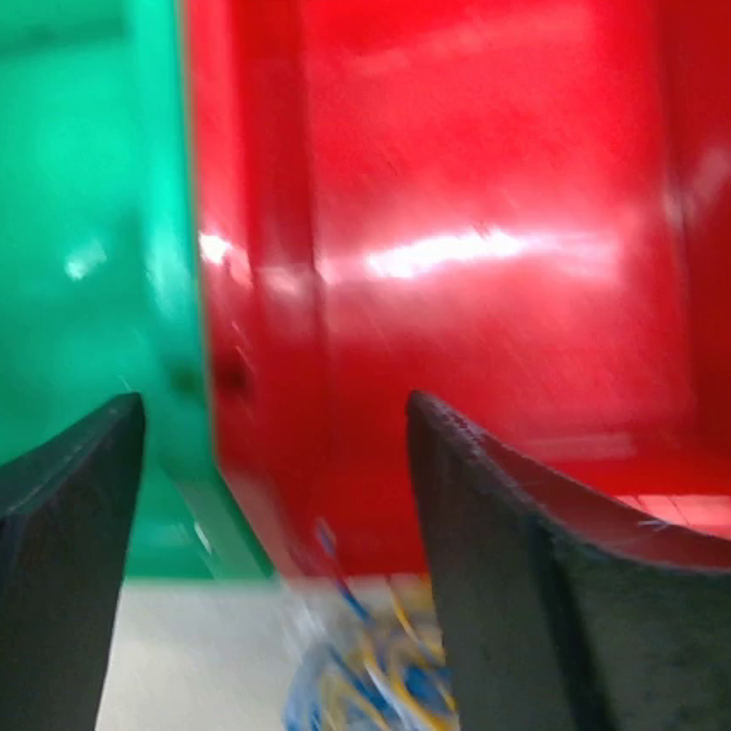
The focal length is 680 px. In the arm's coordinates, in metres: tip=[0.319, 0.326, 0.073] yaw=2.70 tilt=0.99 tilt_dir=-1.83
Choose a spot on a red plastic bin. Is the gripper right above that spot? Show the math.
Red plastic bin: at (504, 162)
Where the gripper would land: (273, 410)
Error right in the image ≈ 0.054 m
Error up in the image ≈ 0.069 m
Image right, in the arm's axes = (cos(yaw), sin(yaw)) = (cos(2.70), sin(2.70)) = (-0.904, 0.427)
Image up, in the arm's axes = (-sin(yaw), cos(yaw)) = (-0.427, -0.904)
Move = error right × image right + error up × image up = 0.054 × (-0.904, 0.427) + 0.069 × (-0.427, -0.904) = (-0.078, -0.039) m
Target = tip + move = (0.319, 0.326) + (-0.078, -0.039) = (0.241, 0.287) m
Distance to move = √((-0.078)² + (-0.039)²) = 0.087 m
Lined up (within 0.02 m)? 0.087 ≥ 0.02, so no
